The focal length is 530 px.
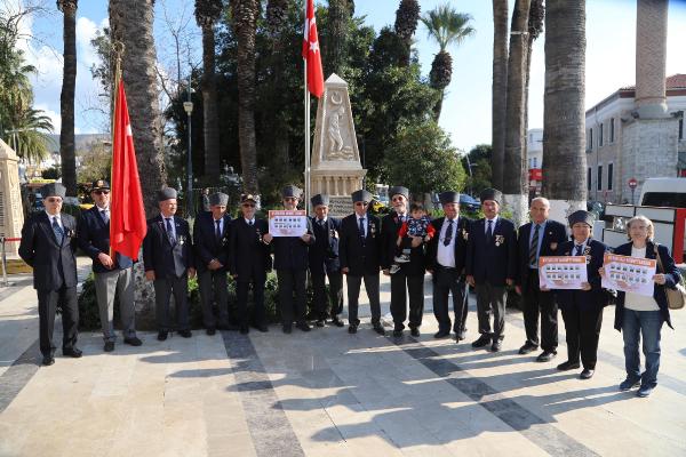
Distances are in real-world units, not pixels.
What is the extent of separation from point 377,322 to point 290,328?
116 cm

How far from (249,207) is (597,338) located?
14.2 feet

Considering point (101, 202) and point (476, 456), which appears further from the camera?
point (101, 202)

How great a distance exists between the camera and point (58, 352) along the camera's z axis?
622cm

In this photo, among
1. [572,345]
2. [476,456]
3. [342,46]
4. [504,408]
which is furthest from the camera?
[342,46]

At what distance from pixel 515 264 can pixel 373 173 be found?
2040 cm

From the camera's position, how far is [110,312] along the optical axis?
6379 millimetres

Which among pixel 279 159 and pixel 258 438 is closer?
pixel 258 438

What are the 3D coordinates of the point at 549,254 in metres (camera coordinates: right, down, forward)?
(2.31, 0.29, 5.93)

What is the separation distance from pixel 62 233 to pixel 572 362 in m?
5.77

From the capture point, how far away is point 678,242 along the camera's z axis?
11094mm

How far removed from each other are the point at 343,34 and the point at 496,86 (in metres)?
7.01

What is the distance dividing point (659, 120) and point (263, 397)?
1662 inches

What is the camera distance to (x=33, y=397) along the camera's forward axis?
4918mm

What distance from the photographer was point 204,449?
394 centimetres

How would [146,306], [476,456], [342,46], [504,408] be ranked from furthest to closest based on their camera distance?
[342,46], [146,306], [504,408], [476,456]

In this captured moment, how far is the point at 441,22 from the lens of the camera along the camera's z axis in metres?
34.0

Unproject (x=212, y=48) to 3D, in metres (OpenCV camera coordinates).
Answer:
(-5.21, -7.17, 21.08)

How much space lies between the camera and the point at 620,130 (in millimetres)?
42031

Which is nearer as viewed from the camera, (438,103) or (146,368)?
(146,368)

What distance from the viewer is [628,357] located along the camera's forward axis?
506 cm

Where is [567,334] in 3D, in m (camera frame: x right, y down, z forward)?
(2.39, 1.13, 5.64)

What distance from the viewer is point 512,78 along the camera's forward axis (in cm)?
1584
